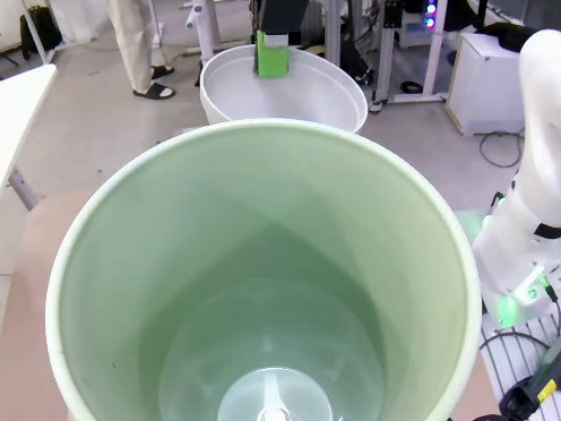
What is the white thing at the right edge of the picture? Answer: Part of a robot arm
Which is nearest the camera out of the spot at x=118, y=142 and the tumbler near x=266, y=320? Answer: the tumbler near x=266, y=320
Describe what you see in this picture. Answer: A wide, empty pale green container fills the foreground, with a white container behind it, part of a white robot arm on the right, and a person's legs and sandals in the background.
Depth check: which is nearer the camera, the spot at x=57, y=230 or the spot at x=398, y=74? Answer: the spot at x=57, y=230
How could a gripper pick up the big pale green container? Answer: Pinch its rim from above
